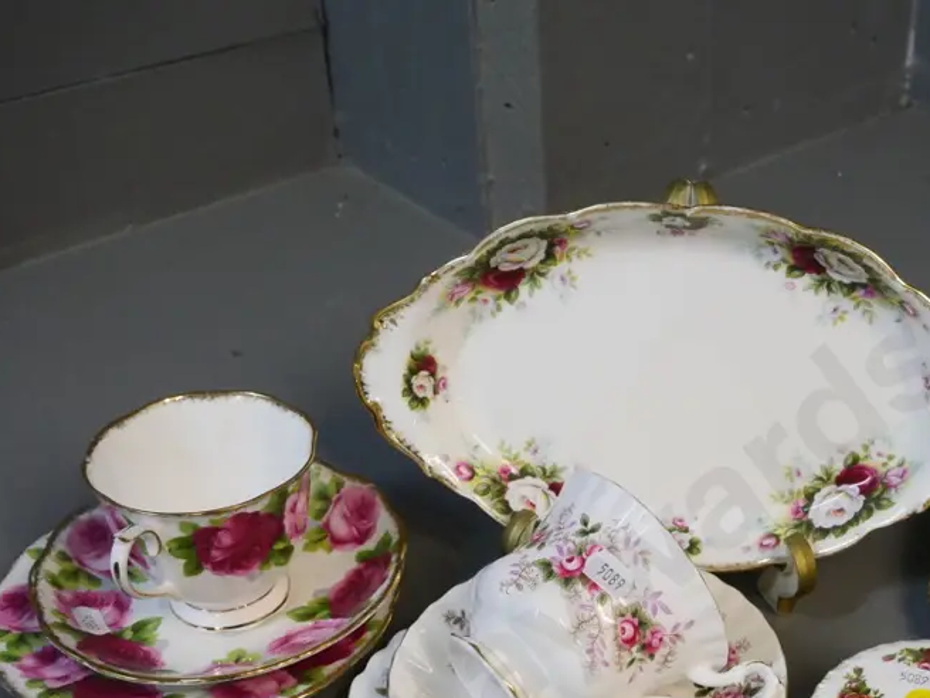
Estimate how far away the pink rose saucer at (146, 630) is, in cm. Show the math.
Edges: (37, 616), (405, 546)
True span ≈ 14.9 cm
Apparent span = √((405 − 37)² + (616 − 546)²) = 375 px
Focal length ≈ 1420 px
Distance from the camera = focal length × true span ÷ apparent span = 1420 × 14.9 ÷ 375 = 56.4 cm
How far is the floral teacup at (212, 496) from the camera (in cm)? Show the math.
Edges: (207, 391), (209, 630)
True span ≈ 9.1 cm
Apparent span = √((209 − 207)² + (630 − 391)²) = 239 px
Distance from the camera = focal length × true span ÷ apparent span = 1420 × 9.1 ÷ 239 = 54.1 cm
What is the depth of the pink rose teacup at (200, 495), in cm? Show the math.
Edges: (201, 392), (203, 629)
True span ≈ 9.0 cm
Apparent span = √((203 − 201)² + (629 − 392)²) = 237 px
Distance from the camera = focal length × true span ÷ apparent span = 1420 × 9.0 ÷ 237 = 53.9 cm
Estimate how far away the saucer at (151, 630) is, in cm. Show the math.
Edges: (37, 615), (405, 543)
True span ≈ 14.9 cm
Apparent span = √((405 − 37)² + (615 − 543)²) = 375 px
Distance from the camera = focal length × true span ÷ apparent span = 1420 × 14.9 ÷ 375 = 56.4 cm
